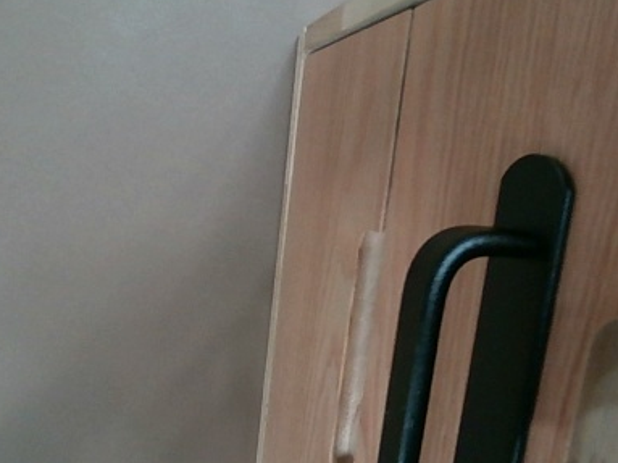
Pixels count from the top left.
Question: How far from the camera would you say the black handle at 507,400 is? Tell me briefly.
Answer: 173 millimetres from the camera.

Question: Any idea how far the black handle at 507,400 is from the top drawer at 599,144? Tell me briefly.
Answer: Best guess: 72 millimetres.

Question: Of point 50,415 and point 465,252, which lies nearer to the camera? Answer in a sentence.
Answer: Point 465,252 is nearer.

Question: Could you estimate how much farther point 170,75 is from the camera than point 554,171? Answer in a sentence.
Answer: That's about 218 millimetres.

